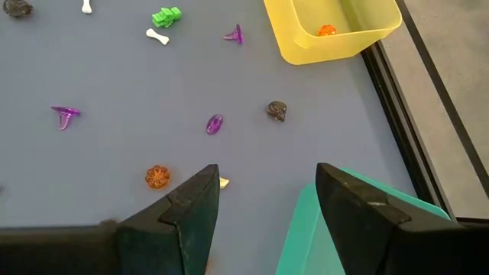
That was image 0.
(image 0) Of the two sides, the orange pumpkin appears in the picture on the left.
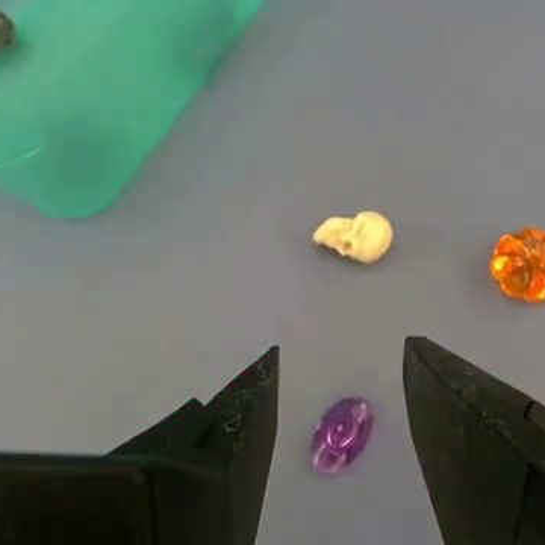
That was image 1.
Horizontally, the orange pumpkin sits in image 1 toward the right.
